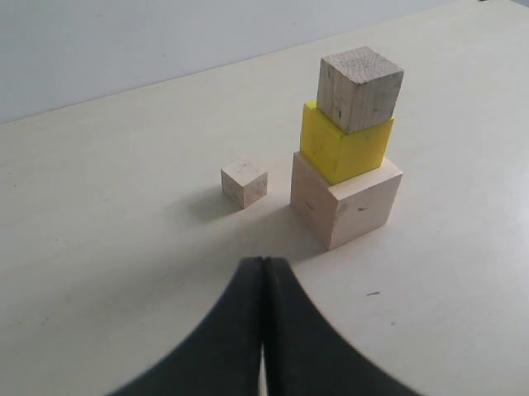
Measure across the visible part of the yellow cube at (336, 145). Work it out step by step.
Physical span: about 8.2 cm
Opposite edges: (301, 137), (383, 156)
Span in pixels = sqrt((383 - 301)^2 + (156 - 137)^2) = 84 px
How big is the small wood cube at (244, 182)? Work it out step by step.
Physical span: about 5.7 cm
Opposite edges: (226, 167), (262, 196)
Span in pixels = sqrt((262 - 226)^2 + (196 - 167)^2) = 46 px
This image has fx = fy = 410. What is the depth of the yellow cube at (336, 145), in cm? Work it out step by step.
Distance = focal length * physical span / span in pixels = 410 * 8.2 / 84 = 40.0 cm
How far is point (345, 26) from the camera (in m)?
0.816
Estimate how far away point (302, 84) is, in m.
0.678
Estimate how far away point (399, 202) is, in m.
0.485
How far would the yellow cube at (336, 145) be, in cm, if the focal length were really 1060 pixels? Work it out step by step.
Distance = focal length * physical span / span in pixels = 1060 * 8.2 / 84 = 103.5 cm
